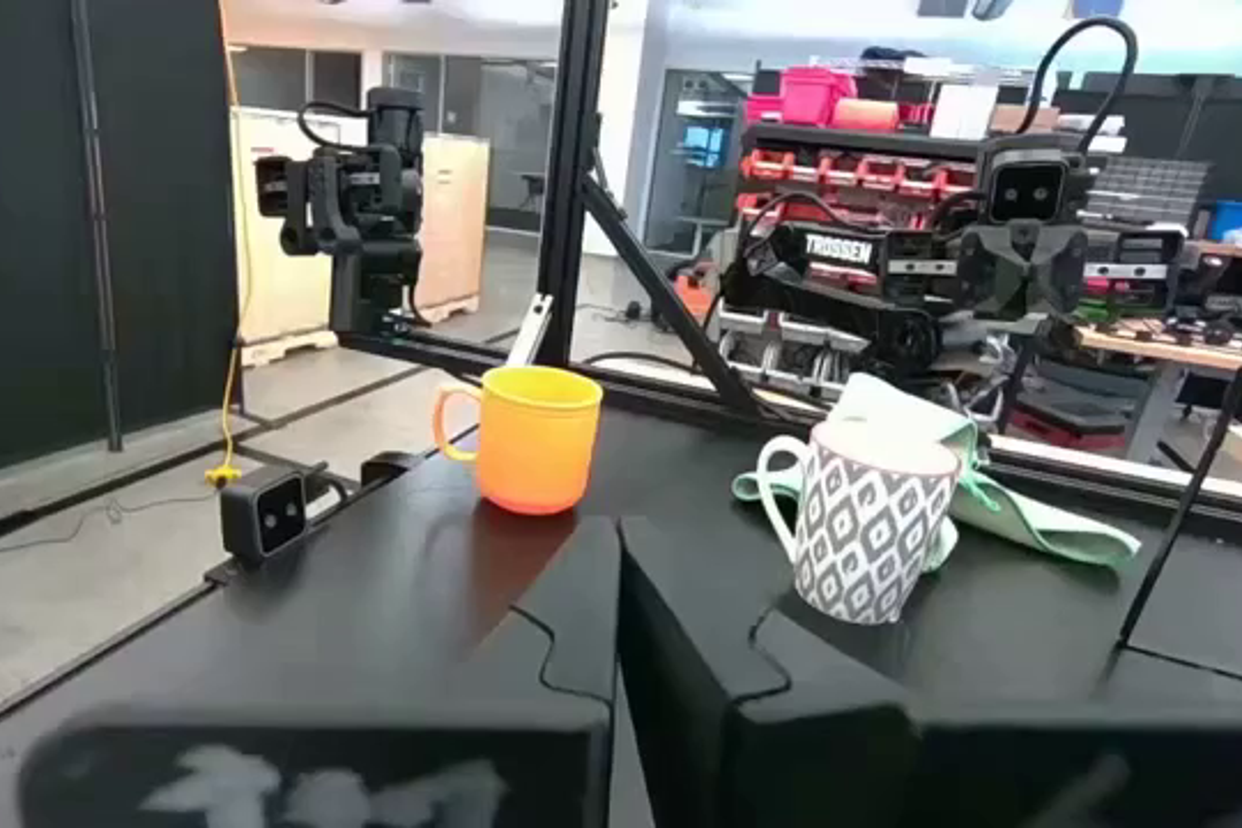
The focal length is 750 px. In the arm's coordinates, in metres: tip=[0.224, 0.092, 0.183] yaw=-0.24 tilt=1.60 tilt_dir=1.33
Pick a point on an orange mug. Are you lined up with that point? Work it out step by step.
Orange mug: pixel (537, 438)
Where the gripper would land if lowered straight down: below the image
Error right in the image ≈ -0.001 m
Error up in the image ≈ 0.380 m
Image right, in the arm's axes = (cos(yaw), sin(yaw)) = (cos(-0.24), sin(-0.24)) = (0.971, -0.238)
Image up, in the arm's axes = (-sin(yaw), cos(yaw)) = (0.238, 0.971)
Move = error right * image right + error up * image up = -0.001 * (0.971, -0.238) + 0.380 * (0.238, 0.971) = (0.089, 0.369) m
Goal = tip + move = (0.224, 0.092) + (0.089, 0.369) = (0.313, 0.461) m
Length of the move = sqrt(0.089^2 + 0.369^2) = 0.380 m
Lined up (within 0.02 m)? 0.380 >= 0.02, so no
